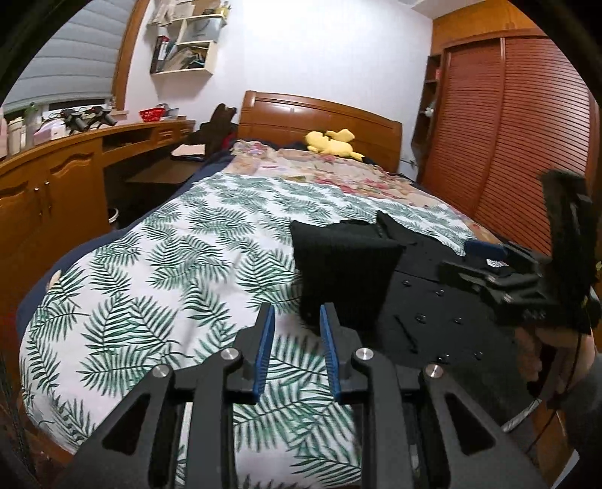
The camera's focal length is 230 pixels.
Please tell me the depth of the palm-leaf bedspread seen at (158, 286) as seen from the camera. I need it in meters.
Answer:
0.3
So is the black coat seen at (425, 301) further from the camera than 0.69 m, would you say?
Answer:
No
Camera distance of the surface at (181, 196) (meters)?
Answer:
0.7
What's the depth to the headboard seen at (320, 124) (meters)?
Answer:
1.7
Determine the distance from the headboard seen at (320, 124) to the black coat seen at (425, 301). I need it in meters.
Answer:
1.8
